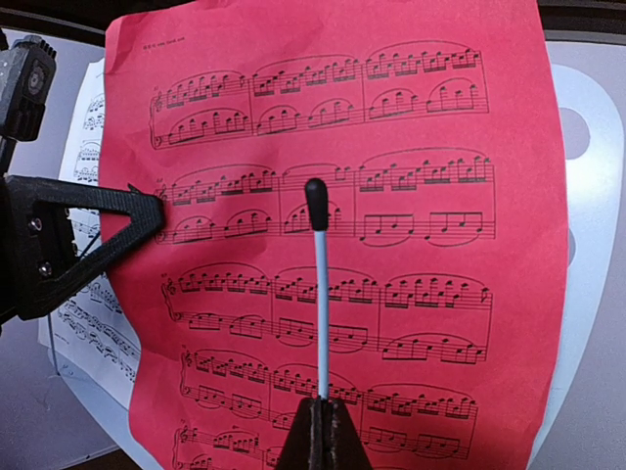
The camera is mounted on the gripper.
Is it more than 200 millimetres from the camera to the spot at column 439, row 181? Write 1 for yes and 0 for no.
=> 0
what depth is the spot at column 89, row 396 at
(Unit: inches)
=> 8.2 inches
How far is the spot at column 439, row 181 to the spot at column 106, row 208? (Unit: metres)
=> 0.140 metres
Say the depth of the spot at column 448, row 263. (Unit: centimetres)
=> 11.6 centimetres
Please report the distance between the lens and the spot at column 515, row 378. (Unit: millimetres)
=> 103 millimetres
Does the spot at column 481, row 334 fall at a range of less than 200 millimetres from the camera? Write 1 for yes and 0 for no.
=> 1
